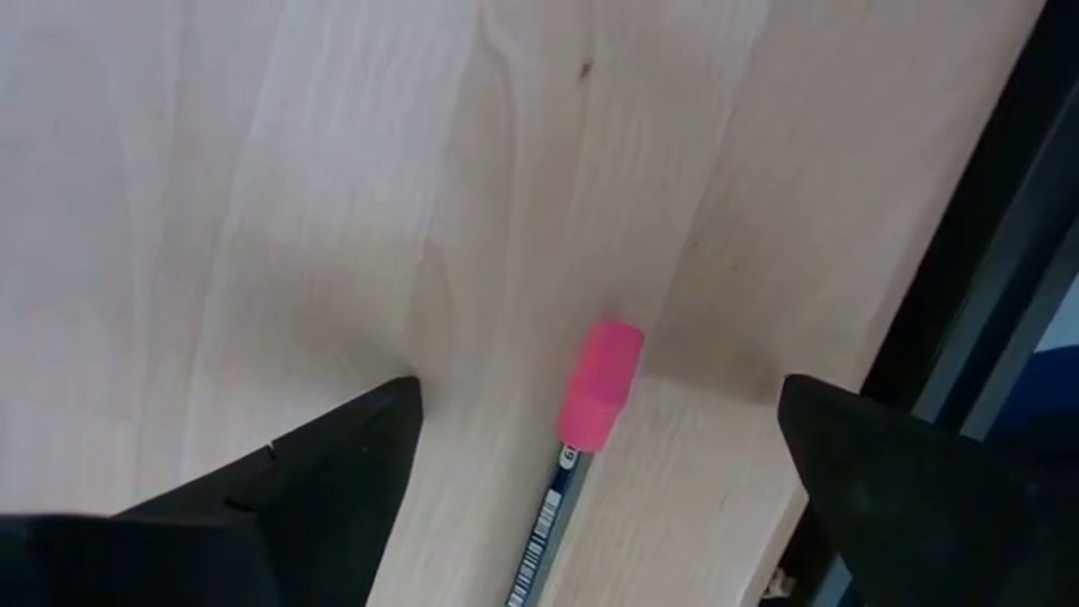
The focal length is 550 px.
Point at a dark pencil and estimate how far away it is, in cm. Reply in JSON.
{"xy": [553, 504], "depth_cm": 11.8}
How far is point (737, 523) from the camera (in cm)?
12.3
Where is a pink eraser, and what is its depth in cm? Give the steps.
Position in the image: (602, 383)
Endpoints: (574, 449), (625, 324)
Size in pixels = sqrt((625 - 574)**2 + (449 - 324)**2) = 135 px
Actual size ~ 2.7 cm
Depth = focal length * actual size / size in pixels = 550 * 2.7 / 135 = 11.0 cm
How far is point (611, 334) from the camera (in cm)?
10.8
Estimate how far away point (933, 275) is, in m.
0.109
